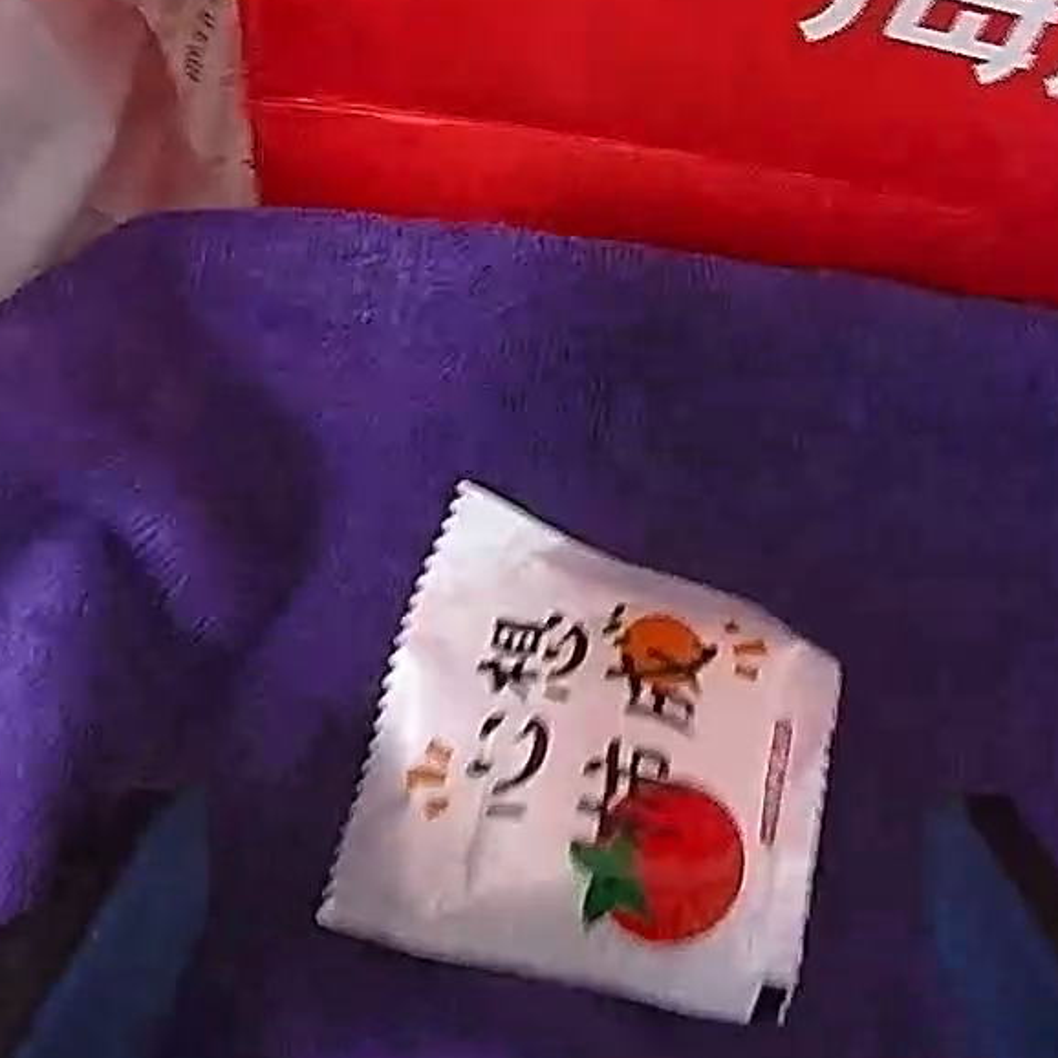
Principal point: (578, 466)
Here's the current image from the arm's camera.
quick one: x, y, z of the white sachet from the camera in meters? axes x right, y down, z forward.
(0.005, 0.033, 0.148)
